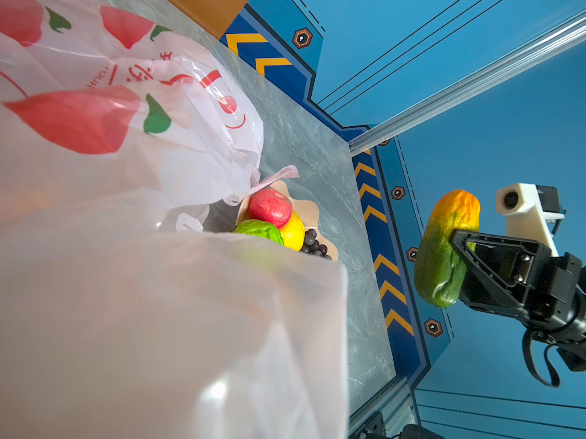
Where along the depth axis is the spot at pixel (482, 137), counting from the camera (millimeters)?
711 millimeters from the camera.

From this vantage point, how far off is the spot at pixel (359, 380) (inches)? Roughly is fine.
22 inches from the camera.

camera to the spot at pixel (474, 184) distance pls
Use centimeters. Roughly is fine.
I'd estimate 71 centimeters.

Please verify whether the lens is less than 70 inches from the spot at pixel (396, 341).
Yep.

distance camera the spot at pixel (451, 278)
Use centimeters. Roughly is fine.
25 centimeters or so.

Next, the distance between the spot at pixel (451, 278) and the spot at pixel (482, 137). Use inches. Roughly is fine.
About 26 inches.

